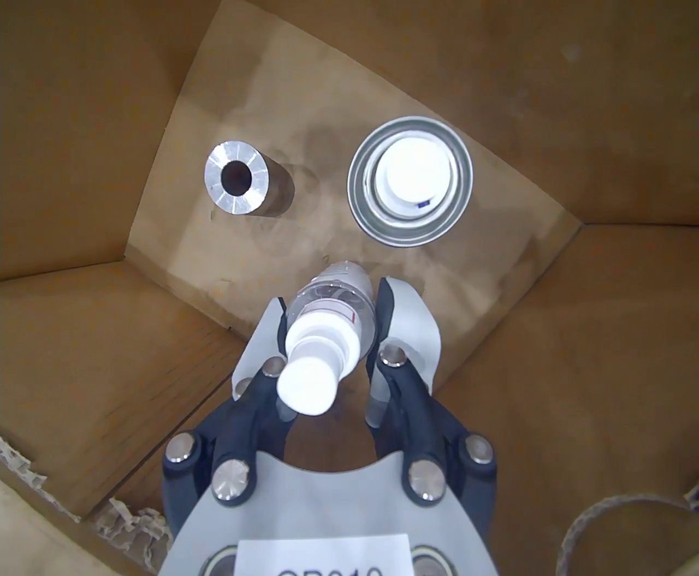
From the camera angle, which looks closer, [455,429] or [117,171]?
[455,429]

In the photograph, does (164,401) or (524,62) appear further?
(164,401)

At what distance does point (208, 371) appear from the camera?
0.618 feet

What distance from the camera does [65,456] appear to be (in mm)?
106

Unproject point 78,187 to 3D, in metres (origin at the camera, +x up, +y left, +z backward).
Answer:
(0.068, 0.176, -0.165)

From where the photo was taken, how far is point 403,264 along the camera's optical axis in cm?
19.3

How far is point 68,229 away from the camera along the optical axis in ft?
0.570

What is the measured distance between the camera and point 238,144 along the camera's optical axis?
0.460ft

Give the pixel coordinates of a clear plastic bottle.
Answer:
[333, 322]

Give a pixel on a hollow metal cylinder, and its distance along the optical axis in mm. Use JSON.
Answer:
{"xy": [237, 177], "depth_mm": 153}

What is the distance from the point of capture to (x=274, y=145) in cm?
18.4

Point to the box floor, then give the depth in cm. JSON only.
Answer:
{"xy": [229, 289], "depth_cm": 22.0}

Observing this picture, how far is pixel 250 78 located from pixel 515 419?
0.863 feet

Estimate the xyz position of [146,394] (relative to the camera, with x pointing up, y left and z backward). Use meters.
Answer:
(-0.062, 0.113, -0.150)

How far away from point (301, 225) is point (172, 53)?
0.472ft

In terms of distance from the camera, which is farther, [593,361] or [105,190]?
[105,190]

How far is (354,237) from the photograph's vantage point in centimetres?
19.3

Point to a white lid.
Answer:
[411,180]

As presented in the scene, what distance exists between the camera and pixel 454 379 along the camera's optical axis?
7.78 inches

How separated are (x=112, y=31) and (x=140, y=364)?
0.193 metres

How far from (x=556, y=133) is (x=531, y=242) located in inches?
3.24
